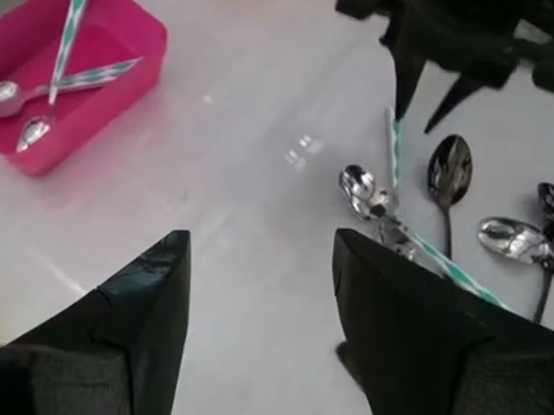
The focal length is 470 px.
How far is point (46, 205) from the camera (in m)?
0.422
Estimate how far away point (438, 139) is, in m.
0.476
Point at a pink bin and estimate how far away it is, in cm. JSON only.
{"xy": [7, 53], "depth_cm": 44.8}
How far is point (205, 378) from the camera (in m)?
0.372
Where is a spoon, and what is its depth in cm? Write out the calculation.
Position in the image: (450, 168)
Opposite edges: (450, 136), (450, 256)
Span in the image = 256 - 136 = 120 px
True span ~ 11.4 cm
Depth = focal length * true span / span in the image = 470 * 11.4 / 120 = 44.6 cm
